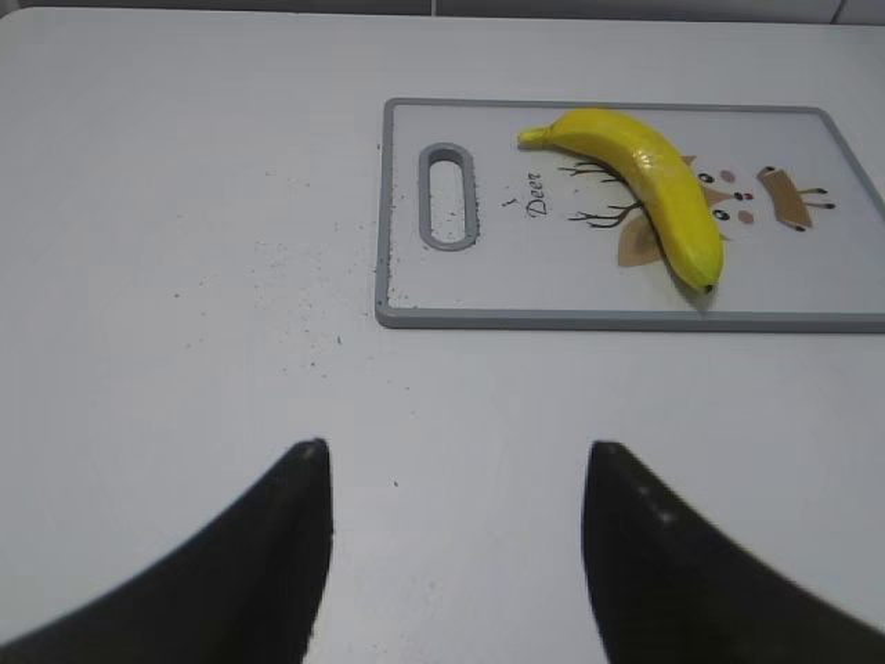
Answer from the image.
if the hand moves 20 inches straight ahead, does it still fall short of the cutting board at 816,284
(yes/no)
no
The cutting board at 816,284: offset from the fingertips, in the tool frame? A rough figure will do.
You'd move 23 centimeters to the right, 6 centimeters down and 32 centimeters forward.
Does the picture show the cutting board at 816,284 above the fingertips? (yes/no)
Yes.
